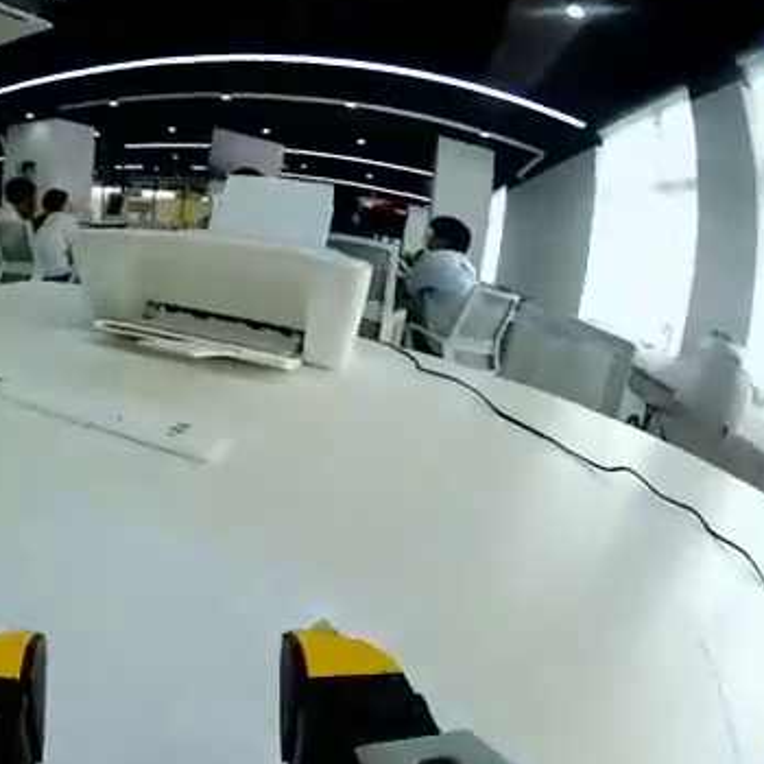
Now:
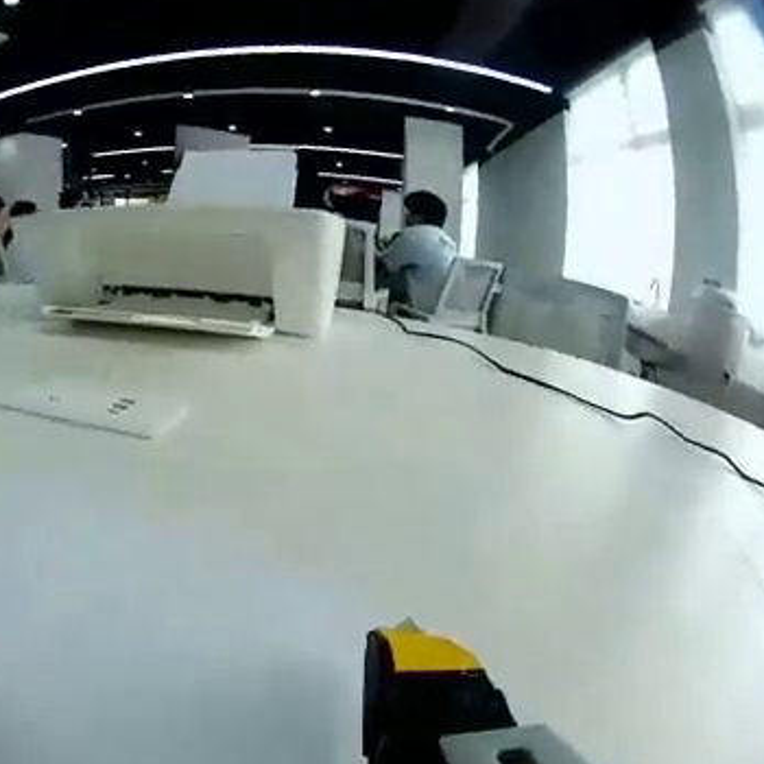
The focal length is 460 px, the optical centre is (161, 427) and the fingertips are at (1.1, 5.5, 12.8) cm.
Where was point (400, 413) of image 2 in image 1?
[405, 453]
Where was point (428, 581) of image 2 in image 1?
[424, 621]
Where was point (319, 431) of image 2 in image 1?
[338, 464]
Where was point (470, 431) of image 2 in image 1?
[462, 474]
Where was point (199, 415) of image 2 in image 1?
[240, 444]
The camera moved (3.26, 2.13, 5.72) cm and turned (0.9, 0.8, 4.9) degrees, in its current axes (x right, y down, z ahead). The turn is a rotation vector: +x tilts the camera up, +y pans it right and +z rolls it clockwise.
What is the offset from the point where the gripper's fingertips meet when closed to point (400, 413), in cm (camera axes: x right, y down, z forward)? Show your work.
In image 1: (405, 453)
Lens distortion: too large to triangulate
Estimated depth ≈ 29.7 cm
Right of the camera ≈ 17.1 cm
Down from the camera ≈ -1.0 cm
From the fingertips = (right, down, depth) − fingertips = (17.1, -1.0, 29.7) − (1.1, 5.5, 12.8) = (16.0, -6.5, 16.9) cm
If I closed now, would that point be between the fingertips? no
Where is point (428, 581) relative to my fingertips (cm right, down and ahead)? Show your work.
In image 1: (424, 621)
Lens distortion: too large to triangulate
Estimated depth ≈ 14.5 cm
Right of the camera ≈ 10.1 cm
Down from the camera ≈ 5.8 cm
From the fingertips = (right, down, depth) − fingertips = (10.1, 5.8, 14.5) − (1.1, 5.5, 12.8) = (9.0, 0.3, 1.7) cm
If I closed now, would that point be between the fingertips? no
